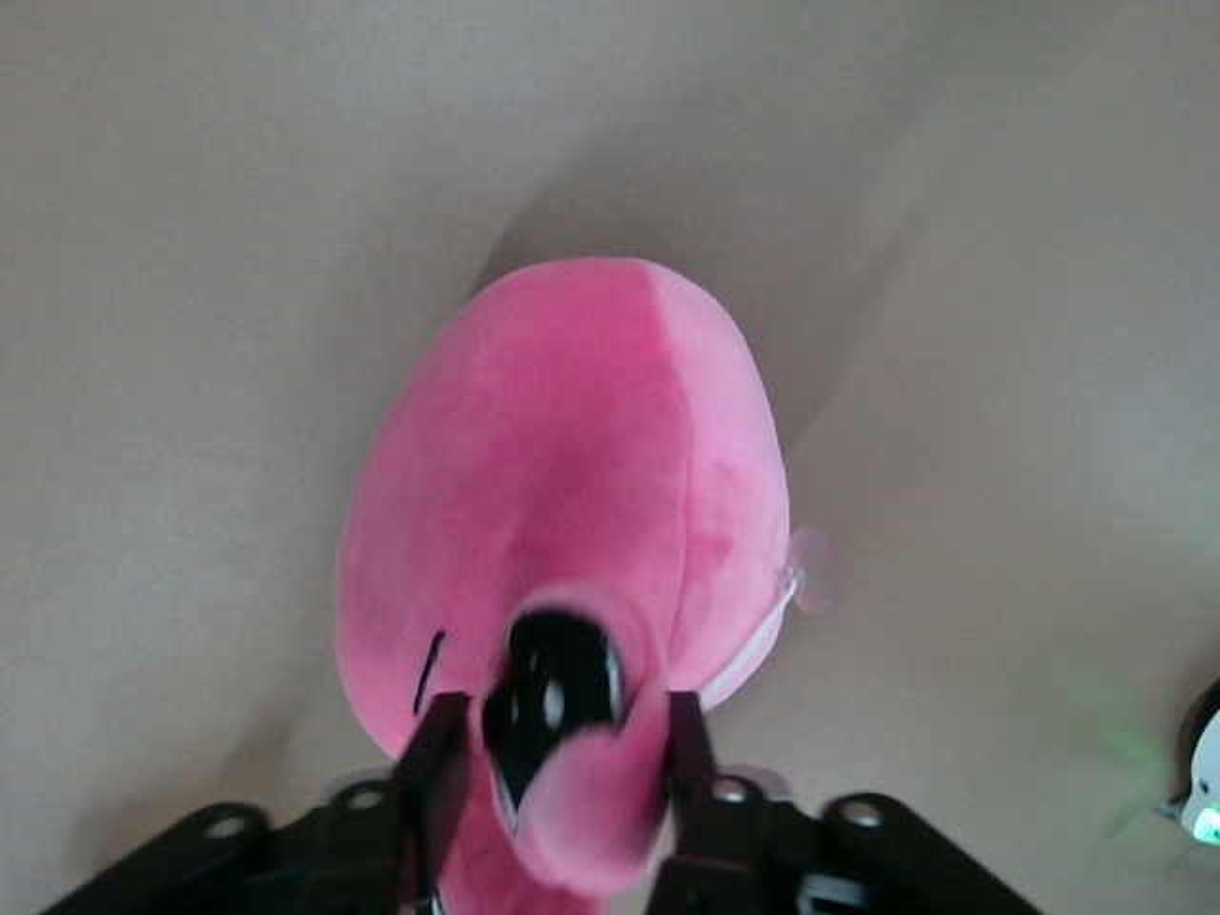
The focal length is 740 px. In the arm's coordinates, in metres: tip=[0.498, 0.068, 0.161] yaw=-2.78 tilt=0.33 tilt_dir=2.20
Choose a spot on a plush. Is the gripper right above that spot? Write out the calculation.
Plush: pixel (572, 553)
Spot straight below the gripper: (566, 729)
Gap right in the picture ≈ 0.004 m
Gap up in the picture ≈ 0.025 m
Picture right, in the arm's axes = (cos(yaw), sin(yaw)) = (cos(-2.78), sin(-2.78)) = (-0.935, -0.354)
Picture up, in the arm's axes = (-sin(yaw), cos(yaw)) = (0.354, -0.935)
Move = gap right · picture right + gap up · picture up = 0.004 · (-0.935, -0.354) + 0.025 · (0.354, -0.935) = (0.005, -0.025) m
Goal = tip + move = (0.498, 0.068) + (0.005, -0.025) = (0.503, 0.043) m
Length of the move = √(0.005² + (-0.025)²) = 0.025 m
Lined up (within 0.02 m)? 0.025 ≥ 0.02, so no
